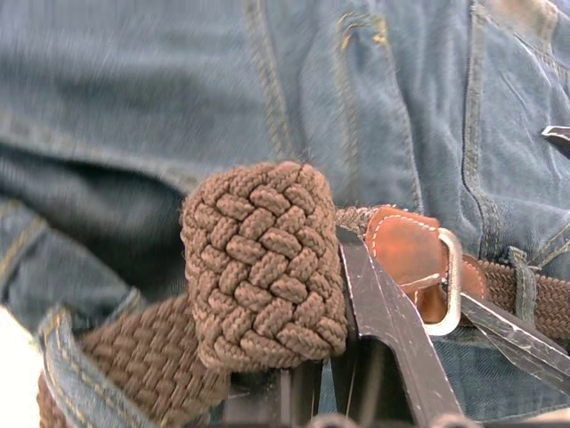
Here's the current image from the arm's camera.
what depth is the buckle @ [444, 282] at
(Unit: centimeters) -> around 12.5 cm
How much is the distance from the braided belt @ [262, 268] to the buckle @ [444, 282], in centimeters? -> around 9.1 cm
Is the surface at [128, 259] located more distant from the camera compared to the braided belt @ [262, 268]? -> yes
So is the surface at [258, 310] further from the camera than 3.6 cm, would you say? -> yes
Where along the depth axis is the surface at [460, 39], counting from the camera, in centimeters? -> around 24.2 cm
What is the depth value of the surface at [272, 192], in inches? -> around 2.6 in
